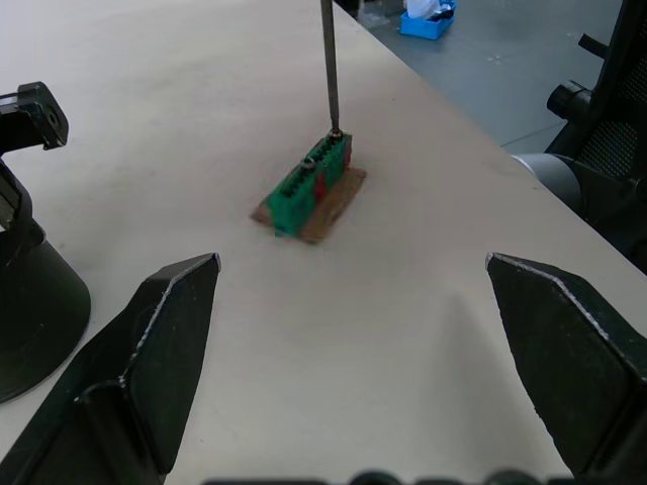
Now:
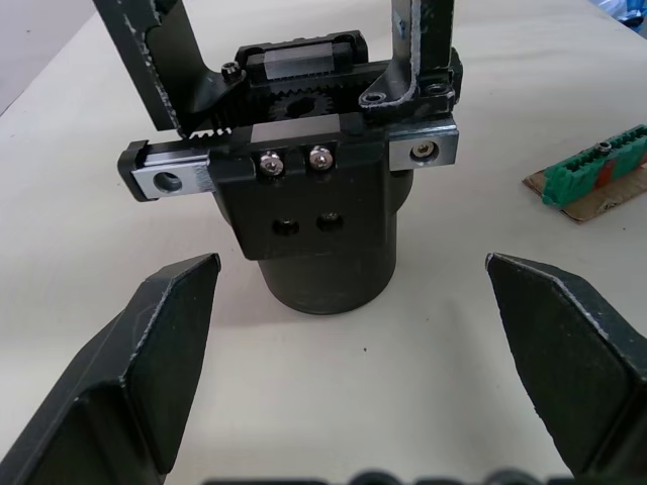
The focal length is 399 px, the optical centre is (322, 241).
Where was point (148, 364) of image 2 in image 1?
on the gripper
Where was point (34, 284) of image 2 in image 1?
out of view
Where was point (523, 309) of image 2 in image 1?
on the gripper
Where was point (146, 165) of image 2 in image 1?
out of view
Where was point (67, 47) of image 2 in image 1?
out of view
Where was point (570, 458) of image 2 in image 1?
on the gripper
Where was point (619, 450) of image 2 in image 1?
on the gripper
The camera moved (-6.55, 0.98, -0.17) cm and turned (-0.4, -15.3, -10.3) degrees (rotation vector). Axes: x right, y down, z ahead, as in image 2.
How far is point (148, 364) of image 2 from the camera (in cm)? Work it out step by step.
In image 1: it moves with the camera, so can't triangulate
Estimated depth ≈ 6.3 cm
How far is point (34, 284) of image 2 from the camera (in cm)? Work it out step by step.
In image 1: out of view, so can't triangulate
Estimated depth ≈ 14.6 cm
